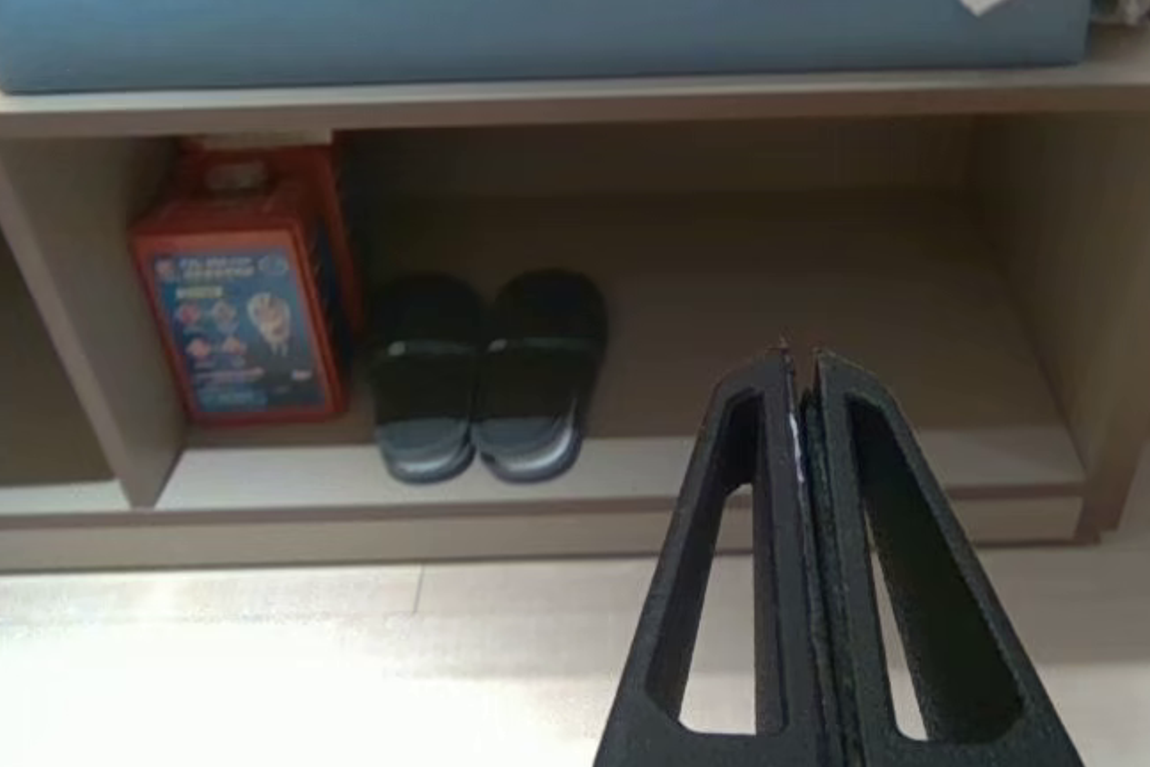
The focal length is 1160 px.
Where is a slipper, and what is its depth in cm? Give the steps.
Position in the image: (547, 316)
Edges: (481, 365), (591, 386)
Apparent size = √((591 − 481)² + (386 − 365)²) = 112 px
Physical size ≈ 10.0 cm
Depth = focal length × physical size ÷ apparent size = 1160 × 10.0 ÷ 112 = 103.6 cm
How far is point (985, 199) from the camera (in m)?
1.252
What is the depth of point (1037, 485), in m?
0.970
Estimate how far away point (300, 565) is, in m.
0.998
